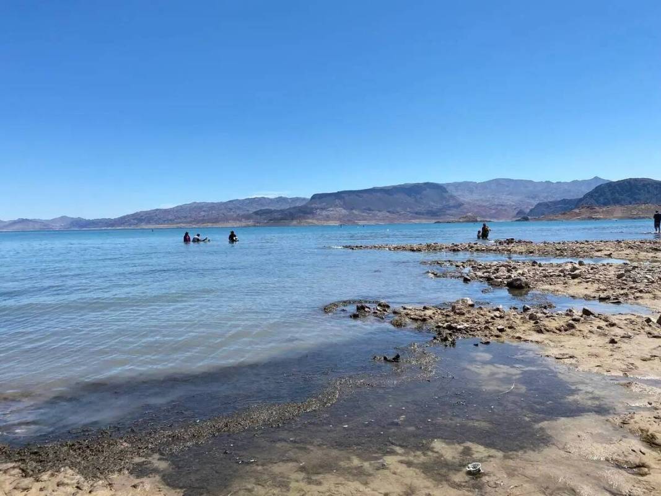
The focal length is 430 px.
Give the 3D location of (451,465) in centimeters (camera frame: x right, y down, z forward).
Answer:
(142, 255, 498)

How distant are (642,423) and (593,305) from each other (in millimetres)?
8732

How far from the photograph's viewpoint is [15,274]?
28.5m

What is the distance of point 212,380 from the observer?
8203 millimetres

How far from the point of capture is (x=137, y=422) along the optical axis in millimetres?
6496

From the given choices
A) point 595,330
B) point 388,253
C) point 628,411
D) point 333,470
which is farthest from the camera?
point 388,253

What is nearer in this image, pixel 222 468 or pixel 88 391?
pixel 222 468

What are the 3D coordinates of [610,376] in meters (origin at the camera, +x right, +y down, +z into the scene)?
(4.96, 2.28, 7.54)

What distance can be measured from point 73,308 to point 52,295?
13.4ft

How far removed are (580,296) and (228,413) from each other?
13.2 meters

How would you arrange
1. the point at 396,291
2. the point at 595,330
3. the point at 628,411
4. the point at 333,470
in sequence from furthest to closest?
1. the point at 396,291
2. the point at 595,330
3. the point at 628,411
4. the point at 333,470

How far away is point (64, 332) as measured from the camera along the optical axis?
12039mm

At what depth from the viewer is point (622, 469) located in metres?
4.79

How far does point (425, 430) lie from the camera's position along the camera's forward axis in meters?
5.87

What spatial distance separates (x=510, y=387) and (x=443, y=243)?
4567 centimetres

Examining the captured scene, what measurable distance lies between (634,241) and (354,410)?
40.5 meters

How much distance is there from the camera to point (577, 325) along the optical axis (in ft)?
34.9

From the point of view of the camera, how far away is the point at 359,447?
5.47 metres

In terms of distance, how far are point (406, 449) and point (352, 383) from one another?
8.14 ft

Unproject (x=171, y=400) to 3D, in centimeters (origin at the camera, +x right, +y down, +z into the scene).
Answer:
(-272, 261, 730)

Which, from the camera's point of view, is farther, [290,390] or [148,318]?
[148,318]

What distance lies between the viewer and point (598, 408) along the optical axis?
6387 mm

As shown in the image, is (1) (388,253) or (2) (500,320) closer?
(2) (500,320)
